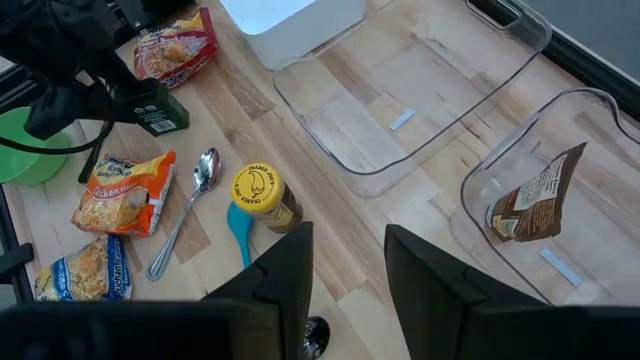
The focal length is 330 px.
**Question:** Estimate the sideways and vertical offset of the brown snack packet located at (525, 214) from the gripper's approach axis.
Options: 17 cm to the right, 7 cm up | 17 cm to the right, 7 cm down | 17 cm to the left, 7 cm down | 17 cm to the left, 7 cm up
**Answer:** 17 cm to the right, 7 cm down

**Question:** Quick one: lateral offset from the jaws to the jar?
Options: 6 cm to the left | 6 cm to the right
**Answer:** 6 cm to the left

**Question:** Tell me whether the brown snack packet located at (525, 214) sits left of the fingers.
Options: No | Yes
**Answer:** No

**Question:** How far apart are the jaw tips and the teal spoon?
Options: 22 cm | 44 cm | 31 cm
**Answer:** 31 cm

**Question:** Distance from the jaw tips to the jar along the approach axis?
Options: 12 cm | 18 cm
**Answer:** 18 cm

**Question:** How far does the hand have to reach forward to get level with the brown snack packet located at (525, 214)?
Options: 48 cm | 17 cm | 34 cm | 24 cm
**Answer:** 17 cm

